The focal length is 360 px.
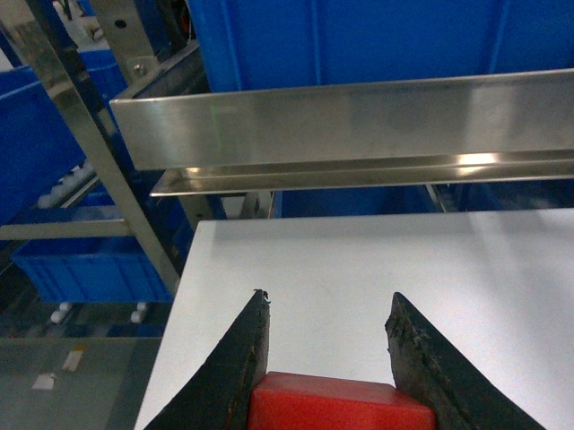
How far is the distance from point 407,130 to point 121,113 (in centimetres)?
25.5

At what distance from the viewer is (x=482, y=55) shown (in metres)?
0.284

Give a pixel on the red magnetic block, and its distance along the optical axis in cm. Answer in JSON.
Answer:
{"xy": [339, 405], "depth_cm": 6.7}

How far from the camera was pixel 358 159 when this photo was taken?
0.363 m

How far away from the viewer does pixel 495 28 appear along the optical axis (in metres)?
0.271

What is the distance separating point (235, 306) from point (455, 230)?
260 millimetres

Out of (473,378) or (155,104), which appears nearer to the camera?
(473,378)

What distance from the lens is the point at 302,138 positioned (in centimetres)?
32.0

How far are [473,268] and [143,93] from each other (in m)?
0.373

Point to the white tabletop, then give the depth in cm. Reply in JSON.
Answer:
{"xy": [359, 279], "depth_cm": 37.9}

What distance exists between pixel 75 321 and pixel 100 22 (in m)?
0.853

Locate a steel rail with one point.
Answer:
(359, 116)

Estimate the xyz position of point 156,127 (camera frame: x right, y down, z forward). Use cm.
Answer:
(-12.6, -8.8, 32.7)

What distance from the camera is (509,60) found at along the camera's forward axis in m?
0.286

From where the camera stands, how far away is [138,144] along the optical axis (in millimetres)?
340

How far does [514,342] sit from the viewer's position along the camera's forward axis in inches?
12.53

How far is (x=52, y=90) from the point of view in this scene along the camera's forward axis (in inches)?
16.61

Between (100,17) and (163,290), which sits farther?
(163,290)

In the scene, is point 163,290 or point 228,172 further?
point 163,290

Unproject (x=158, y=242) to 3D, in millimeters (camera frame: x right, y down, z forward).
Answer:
(-233, 33, 615)
